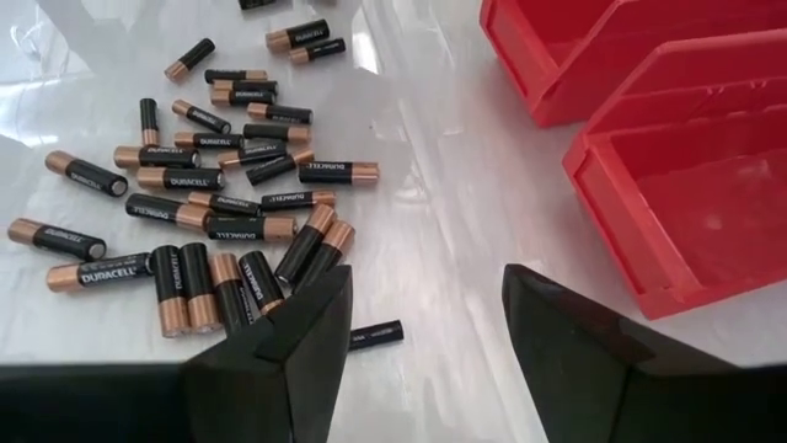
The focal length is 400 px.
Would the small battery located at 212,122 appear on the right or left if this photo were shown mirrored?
Right

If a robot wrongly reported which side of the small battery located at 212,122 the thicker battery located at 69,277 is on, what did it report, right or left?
Right

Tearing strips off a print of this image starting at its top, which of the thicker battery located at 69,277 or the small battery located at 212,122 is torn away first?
The small battery

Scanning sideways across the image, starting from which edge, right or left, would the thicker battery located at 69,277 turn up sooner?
Left

